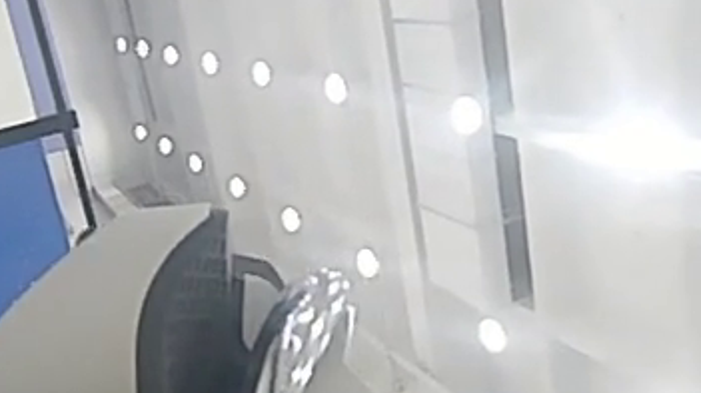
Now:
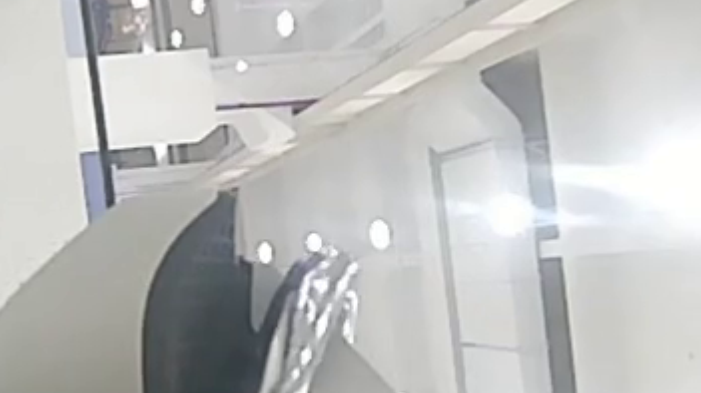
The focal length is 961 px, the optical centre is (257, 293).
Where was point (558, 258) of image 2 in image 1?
out of view
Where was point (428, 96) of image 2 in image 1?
out of view
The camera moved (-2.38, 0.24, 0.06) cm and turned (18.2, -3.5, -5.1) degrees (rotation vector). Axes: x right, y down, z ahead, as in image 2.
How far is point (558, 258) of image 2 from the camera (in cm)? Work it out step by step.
In image 1: out of view, so can't triangulate
Depth ≈ 522.7 cm
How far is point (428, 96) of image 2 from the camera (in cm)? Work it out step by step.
In image 1: out of view, so can't triangulate
Depth ≈ 598.3 cm
